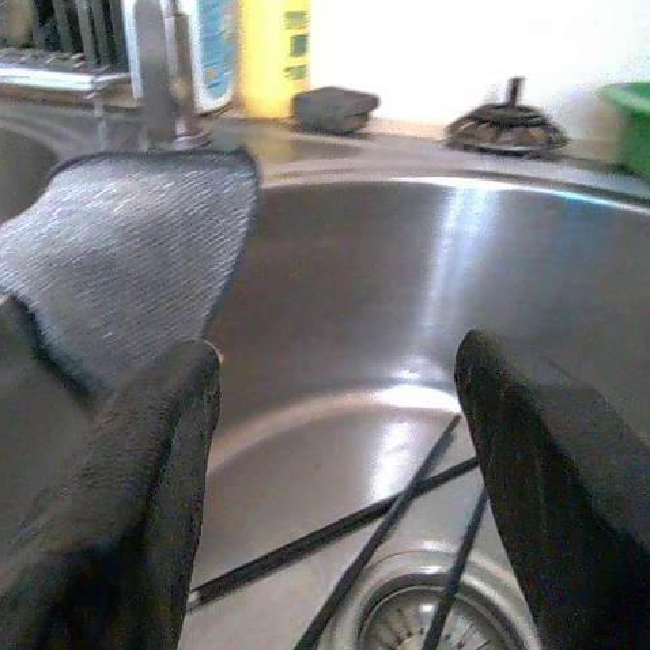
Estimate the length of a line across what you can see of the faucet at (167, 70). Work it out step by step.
True size ≈ 3.6 cm
Opposite edges: (129, 77), (191, 67)
Size in the image = sqrt((191 - 129)^2 + (77 - 67)^2) = 63 px
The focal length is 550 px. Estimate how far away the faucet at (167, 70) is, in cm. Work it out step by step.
Distance = focal length * true size / size in the image = 550 * 3.6 / 63 = 31.4 cm
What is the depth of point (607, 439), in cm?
6.3
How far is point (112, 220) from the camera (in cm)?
24.8
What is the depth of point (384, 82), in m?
0.395
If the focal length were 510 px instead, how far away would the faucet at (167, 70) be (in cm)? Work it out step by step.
Distance = focal length * true size / size in the image = 510 * 3.6 / 63 = 29.1 cm
